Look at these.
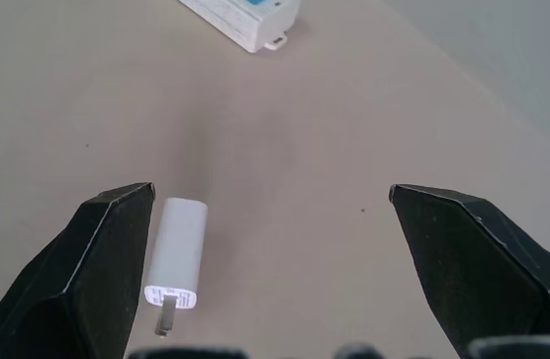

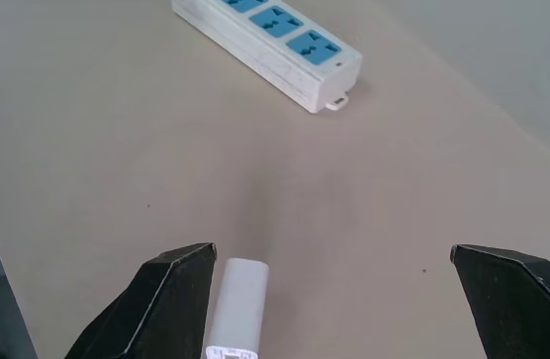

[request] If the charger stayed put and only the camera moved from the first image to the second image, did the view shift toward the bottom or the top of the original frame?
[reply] The top.
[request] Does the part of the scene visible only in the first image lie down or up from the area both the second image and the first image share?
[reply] Down.
